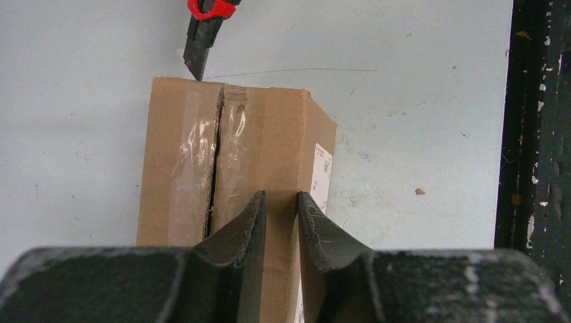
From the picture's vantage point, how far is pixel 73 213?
36.2 centimetres

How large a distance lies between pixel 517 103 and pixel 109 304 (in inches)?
10.81

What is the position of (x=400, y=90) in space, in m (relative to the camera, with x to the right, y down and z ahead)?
(0.095, -0.060, 0.241)

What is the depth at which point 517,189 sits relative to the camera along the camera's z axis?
0.22 meters

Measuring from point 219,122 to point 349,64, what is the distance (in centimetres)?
15.1

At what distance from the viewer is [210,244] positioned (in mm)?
80

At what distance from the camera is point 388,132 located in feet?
0.80

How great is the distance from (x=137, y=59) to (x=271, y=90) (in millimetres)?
262

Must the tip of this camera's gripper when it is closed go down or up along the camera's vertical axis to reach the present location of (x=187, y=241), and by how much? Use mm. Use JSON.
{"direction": "down", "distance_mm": 25}

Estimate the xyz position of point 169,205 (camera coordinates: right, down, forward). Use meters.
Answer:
(-0.065, 0.024, 0.159)

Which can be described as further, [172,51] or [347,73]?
[172,51]

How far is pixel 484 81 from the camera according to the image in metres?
0.22

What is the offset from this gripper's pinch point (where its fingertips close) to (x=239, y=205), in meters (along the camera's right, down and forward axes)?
(-0.023, 0.005, 0.002)

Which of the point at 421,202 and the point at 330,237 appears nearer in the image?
the point at 330,237

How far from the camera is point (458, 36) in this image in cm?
22.8

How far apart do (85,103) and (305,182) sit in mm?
342

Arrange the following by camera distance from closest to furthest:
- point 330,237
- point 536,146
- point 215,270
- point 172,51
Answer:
point 215,270 → point 330,237 → point 536,146 → point 172,51

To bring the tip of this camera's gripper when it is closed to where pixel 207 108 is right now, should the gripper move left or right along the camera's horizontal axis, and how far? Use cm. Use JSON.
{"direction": "left", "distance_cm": 4.0}

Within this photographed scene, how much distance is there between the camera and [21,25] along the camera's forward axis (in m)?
0.40

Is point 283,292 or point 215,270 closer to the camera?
point 215,270

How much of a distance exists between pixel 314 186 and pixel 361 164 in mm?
85

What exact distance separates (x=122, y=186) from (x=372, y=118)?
288mm

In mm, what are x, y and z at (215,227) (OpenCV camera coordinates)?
(-39, 35, 154)

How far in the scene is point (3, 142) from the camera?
0.41m

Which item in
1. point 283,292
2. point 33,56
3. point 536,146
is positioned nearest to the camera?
point 283,292

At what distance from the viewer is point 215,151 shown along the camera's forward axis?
0.15 metres

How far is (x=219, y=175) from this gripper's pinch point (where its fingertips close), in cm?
3.5
